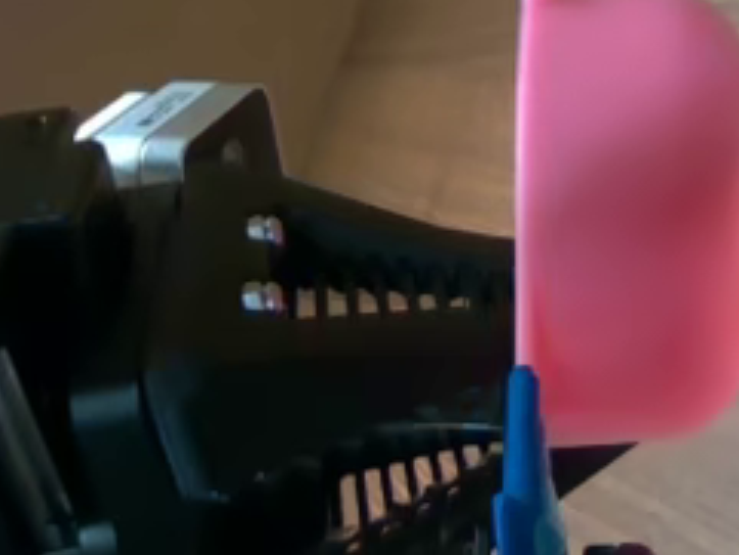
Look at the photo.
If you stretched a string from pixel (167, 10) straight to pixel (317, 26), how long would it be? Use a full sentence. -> Pixel (317, 26) lies at a distance from pixel (167, 10) of about 0.120m.
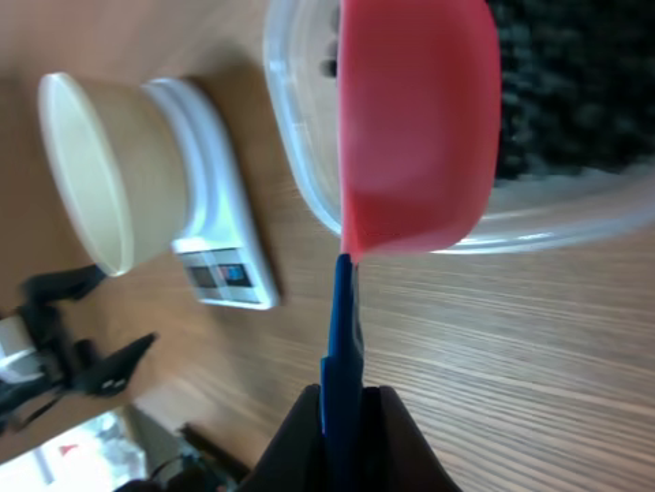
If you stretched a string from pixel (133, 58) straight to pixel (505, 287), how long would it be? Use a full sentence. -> Pixel (505, 287) lies at a distance from pixel (133, 58) of about 0.454m.
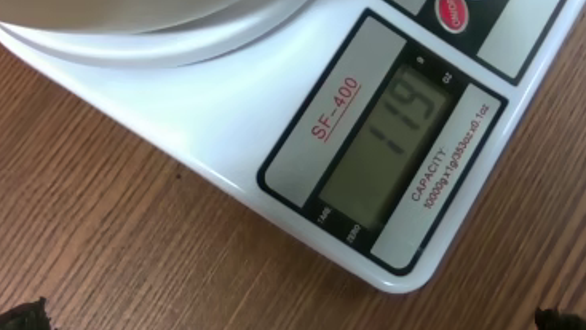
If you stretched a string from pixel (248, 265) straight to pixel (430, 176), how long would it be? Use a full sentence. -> Pixel (430, 176) lies at a distance from pixel (248, 265) of about 0.067m.
